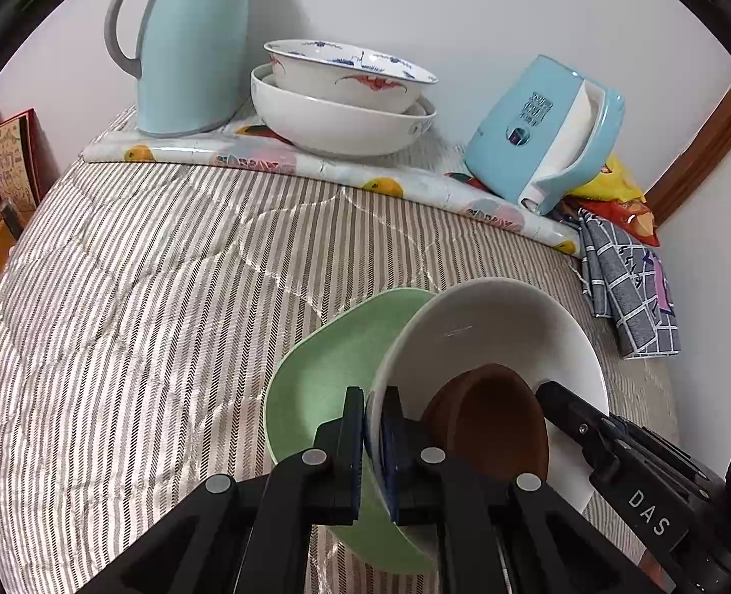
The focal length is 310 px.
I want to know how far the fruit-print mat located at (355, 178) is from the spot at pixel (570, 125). I'd say 24.2 cm.
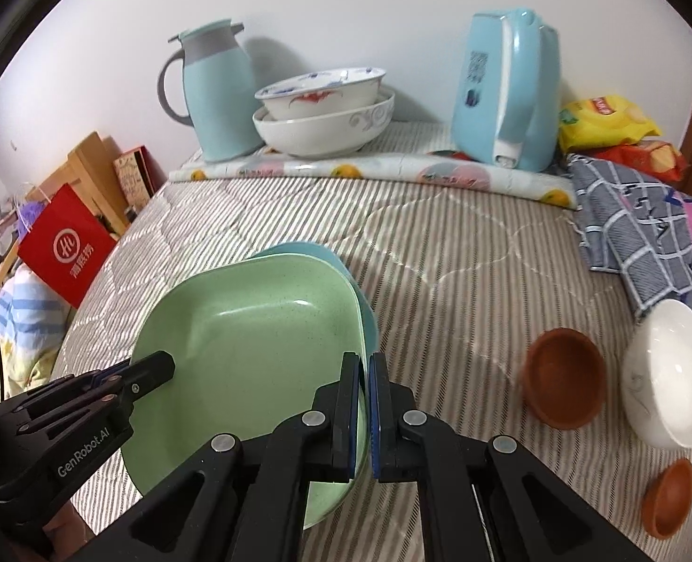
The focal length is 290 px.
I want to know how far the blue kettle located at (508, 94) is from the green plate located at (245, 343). I'd say 29.6 cm.
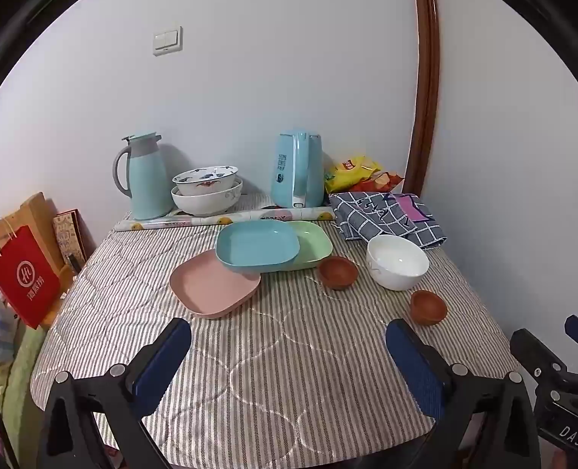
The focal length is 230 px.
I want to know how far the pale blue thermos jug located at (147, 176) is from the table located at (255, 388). I'd say 55.9 cm.
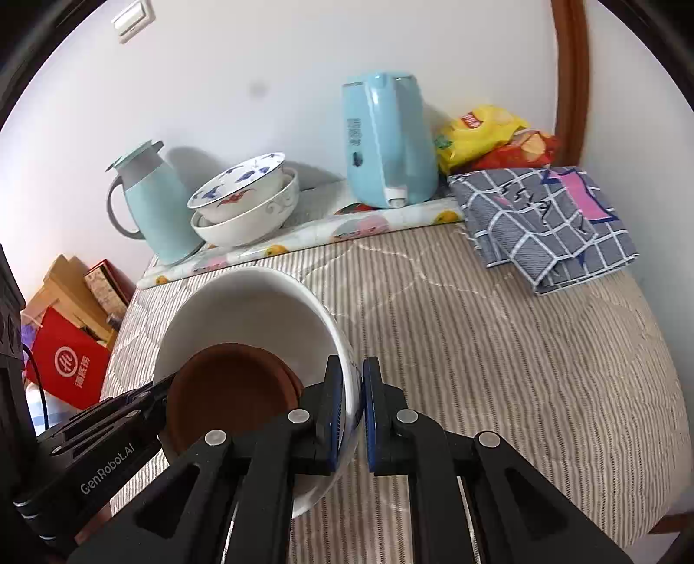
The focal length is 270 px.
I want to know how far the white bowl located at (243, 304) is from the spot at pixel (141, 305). I'd say 43.8 cm.
